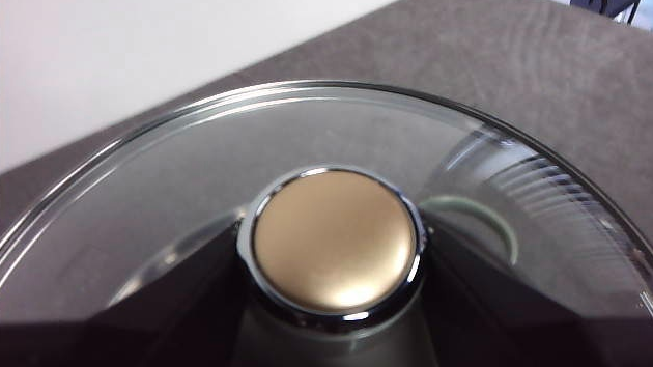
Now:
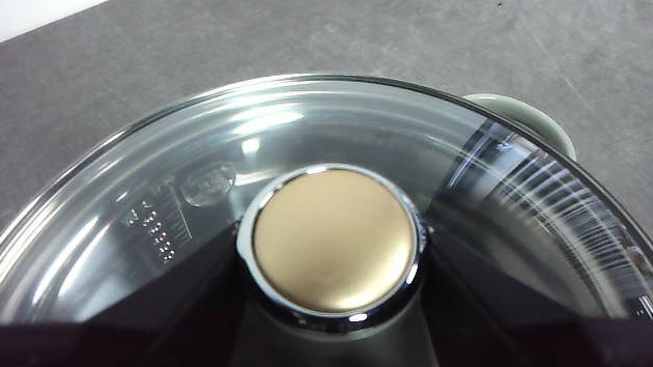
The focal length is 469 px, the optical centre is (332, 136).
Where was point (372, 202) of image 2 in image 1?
moved
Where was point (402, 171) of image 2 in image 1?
hidden
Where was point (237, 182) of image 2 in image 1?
hidden
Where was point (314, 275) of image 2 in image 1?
moved
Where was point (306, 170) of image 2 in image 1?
moved
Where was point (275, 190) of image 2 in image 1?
moved
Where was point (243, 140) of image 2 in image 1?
hidden
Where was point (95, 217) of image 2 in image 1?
hidden
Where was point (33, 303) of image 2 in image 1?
hidden
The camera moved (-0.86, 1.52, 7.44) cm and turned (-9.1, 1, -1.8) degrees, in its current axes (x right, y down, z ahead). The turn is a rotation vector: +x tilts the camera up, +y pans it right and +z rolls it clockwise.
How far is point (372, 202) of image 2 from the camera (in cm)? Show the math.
In image 1: it moved, so can't triangulate
Depth by eye ≈ 10.4 cm
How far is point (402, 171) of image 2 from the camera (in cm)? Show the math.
In image 1: hidden, so can't triangulate
Depth by eye ≈ 17.0 cm
